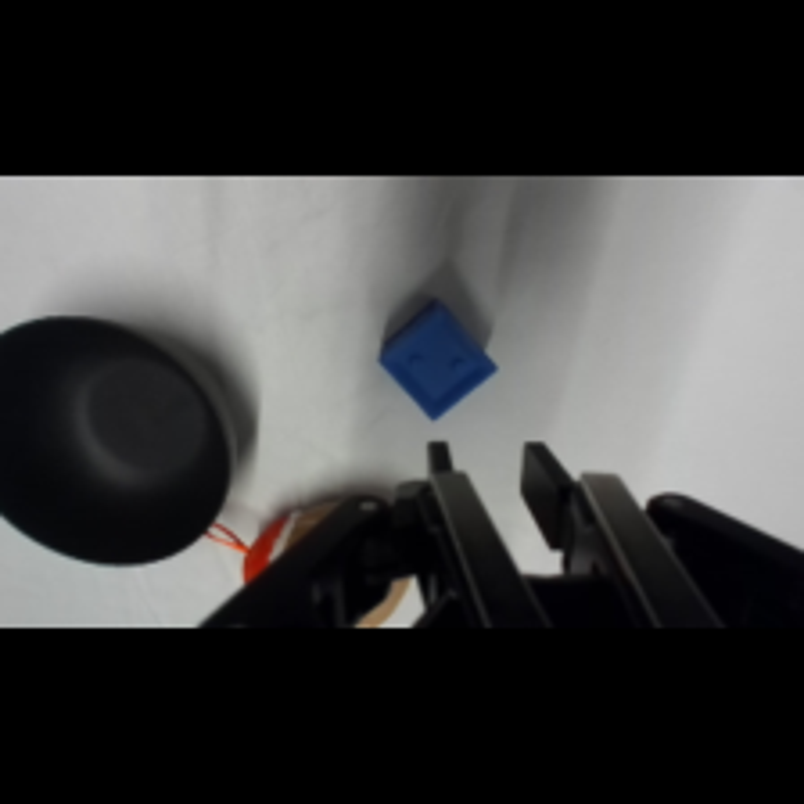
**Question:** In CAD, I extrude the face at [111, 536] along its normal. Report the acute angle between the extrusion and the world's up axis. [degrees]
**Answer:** 68

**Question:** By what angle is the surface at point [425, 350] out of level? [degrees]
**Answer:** 5

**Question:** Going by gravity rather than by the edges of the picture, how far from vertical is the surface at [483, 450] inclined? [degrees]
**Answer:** 90

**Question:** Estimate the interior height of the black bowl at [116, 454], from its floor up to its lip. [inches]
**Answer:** 2.3

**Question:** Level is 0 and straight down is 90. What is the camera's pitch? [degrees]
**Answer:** 73

